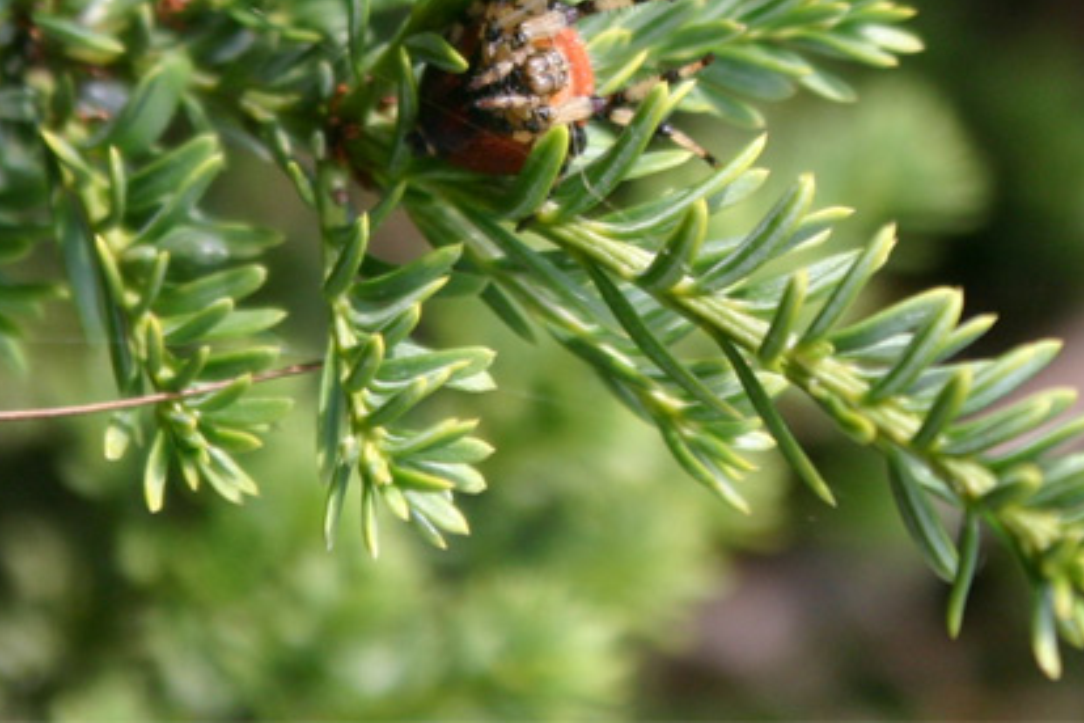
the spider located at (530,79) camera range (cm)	16
